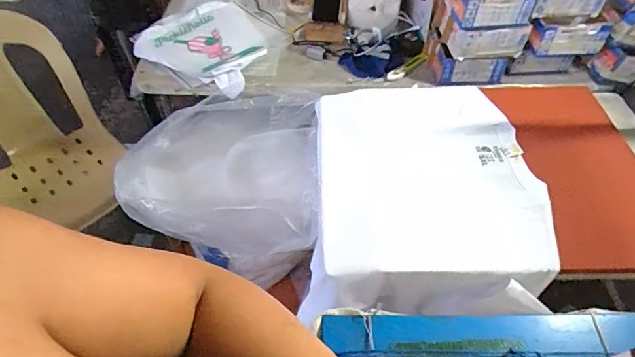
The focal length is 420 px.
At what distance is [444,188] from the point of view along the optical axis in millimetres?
722

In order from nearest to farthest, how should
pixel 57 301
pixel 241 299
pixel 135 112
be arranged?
1. pixel 57 301
2. pixel 241 299
3. pixel 135 112

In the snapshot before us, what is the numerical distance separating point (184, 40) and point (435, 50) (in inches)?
27.19

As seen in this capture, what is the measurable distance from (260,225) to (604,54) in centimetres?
95.5

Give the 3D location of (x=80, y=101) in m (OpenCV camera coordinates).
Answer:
(-0.835, -0.271, 1.486)

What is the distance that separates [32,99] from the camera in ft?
4.506

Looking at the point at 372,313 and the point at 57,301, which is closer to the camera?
the point at 57,301

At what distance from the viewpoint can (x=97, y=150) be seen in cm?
146.3

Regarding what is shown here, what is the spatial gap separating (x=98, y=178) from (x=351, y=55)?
937 millimetres

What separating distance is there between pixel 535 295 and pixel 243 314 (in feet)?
1.481

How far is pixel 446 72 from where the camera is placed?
1053 mm

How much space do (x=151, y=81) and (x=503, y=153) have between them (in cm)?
88.8

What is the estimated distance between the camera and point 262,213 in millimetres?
1026

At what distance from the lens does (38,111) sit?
1383 millimetres

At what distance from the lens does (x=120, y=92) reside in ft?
7.724

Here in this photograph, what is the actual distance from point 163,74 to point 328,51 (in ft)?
1.483

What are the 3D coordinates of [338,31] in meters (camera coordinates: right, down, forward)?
(0.061, -0.421, 1.203)

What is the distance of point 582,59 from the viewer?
1087mm

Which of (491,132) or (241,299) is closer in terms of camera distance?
(241,299)

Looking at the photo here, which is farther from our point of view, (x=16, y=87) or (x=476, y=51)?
(x=16, y=87)

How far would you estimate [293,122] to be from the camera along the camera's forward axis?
109.1cm

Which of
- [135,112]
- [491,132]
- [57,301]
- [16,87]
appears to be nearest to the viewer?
[57,301]

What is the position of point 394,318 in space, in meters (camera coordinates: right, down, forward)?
(0.087, 0.159, 0.480)
